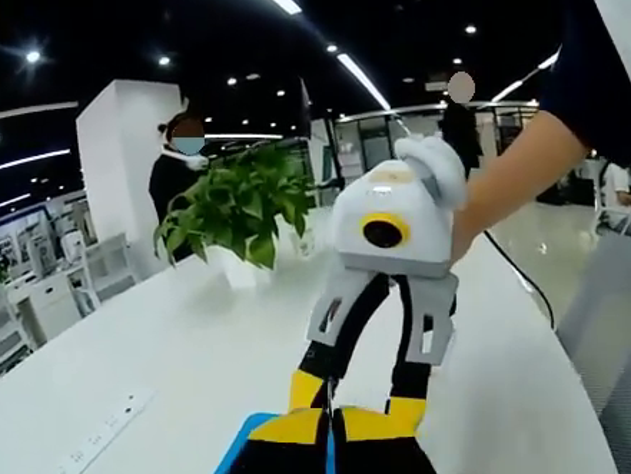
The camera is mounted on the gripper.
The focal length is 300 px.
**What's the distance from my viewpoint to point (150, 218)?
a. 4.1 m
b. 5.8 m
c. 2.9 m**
c

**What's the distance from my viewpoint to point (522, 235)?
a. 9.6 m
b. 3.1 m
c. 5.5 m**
b

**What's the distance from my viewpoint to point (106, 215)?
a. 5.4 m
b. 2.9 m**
b

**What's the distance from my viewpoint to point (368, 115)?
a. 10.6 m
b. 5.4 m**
b

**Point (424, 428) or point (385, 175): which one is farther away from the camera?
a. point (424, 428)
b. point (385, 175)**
a

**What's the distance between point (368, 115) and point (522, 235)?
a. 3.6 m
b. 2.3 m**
a

